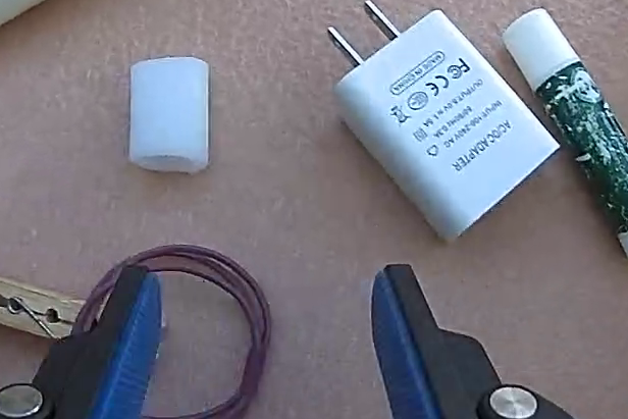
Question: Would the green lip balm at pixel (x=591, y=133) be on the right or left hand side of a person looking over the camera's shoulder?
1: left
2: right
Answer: 2: right

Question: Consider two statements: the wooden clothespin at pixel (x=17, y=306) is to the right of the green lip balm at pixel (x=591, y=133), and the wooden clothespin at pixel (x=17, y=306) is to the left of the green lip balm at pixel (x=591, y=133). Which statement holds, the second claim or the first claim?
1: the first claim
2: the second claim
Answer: 2: the second claim

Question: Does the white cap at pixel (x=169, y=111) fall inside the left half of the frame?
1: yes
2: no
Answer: 1: yes

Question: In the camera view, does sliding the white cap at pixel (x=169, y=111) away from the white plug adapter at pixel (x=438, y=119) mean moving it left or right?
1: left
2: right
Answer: 1: left

